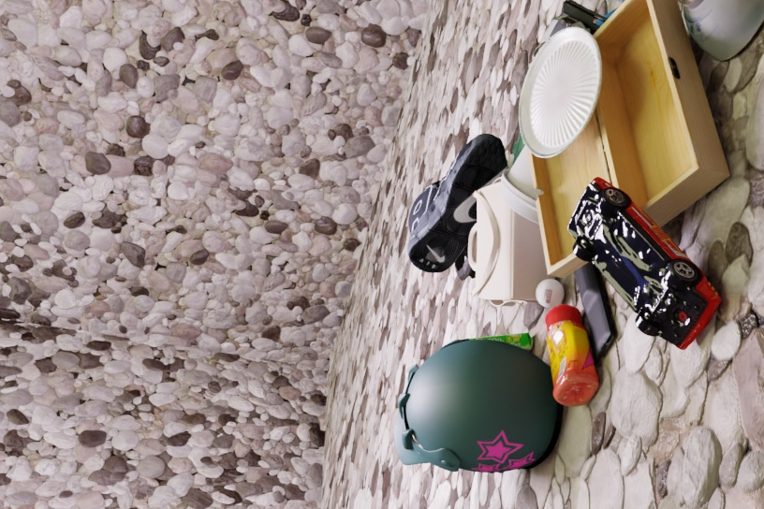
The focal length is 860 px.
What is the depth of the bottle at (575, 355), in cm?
108.1
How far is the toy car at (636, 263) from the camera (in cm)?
86.2
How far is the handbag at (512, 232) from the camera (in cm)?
130.5
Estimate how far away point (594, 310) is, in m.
1.06
